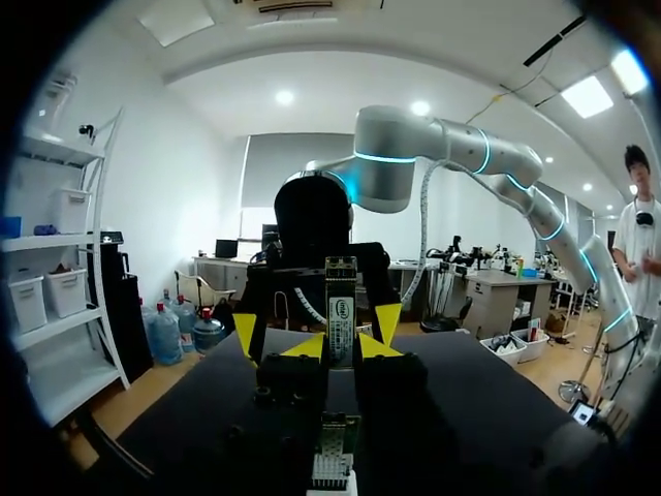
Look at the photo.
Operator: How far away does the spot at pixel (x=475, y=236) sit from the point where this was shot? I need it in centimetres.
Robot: 271.5 centimetres
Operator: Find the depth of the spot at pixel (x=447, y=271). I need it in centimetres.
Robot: 221.6 centimetres
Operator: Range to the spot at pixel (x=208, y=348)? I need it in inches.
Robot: 47.7 inches
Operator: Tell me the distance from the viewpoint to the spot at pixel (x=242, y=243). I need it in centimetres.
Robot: 294.5 centimetres
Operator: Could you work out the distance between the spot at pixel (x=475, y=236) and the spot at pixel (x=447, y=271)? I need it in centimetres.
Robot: 101.5 centimetres
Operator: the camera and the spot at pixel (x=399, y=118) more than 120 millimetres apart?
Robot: Yes
